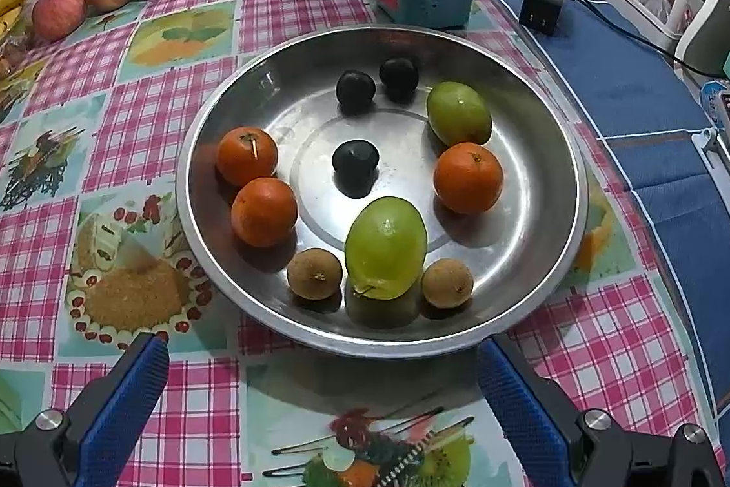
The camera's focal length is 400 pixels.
Q: Not the length, the width: how wide is the small brown kiwi @ <312, 274>? Round it. Answer in a sentence.
A: The span of the small brown kiwi @ <312, 274> from edge to edge is 3 centimeters.
Q: Let me check the distance from the steel bowl @ <520, 247> to the small brown kiwi @ <312, 274>. Round it. Answer in a sentence.
A: Taking depth into account, the steel bowl @ <520, 247> and the small brown kiwi @ <312, 274> are 11 centimeters apart.
